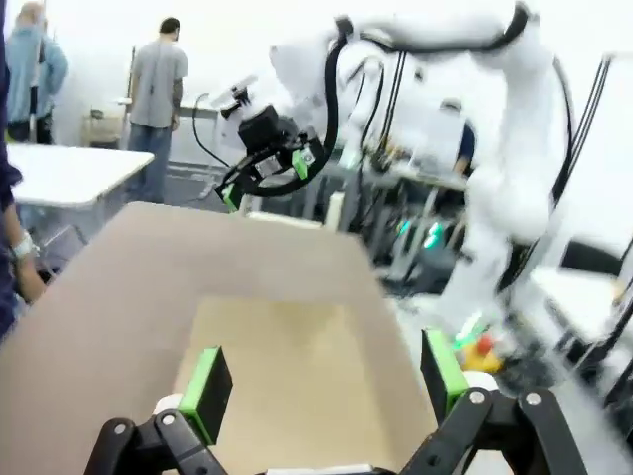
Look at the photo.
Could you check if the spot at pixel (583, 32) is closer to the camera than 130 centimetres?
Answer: no
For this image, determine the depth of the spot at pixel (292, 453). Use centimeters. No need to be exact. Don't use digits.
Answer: twenty-six centimetres
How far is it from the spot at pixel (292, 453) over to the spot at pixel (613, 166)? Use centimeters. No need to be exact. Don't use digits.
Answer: two hundred sixty centimetres
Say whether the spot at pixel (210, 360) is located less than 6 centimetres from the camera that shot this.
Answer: no
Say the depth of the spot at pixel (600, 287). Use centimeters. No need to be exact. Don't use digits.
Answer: one hundred eleven centimetres
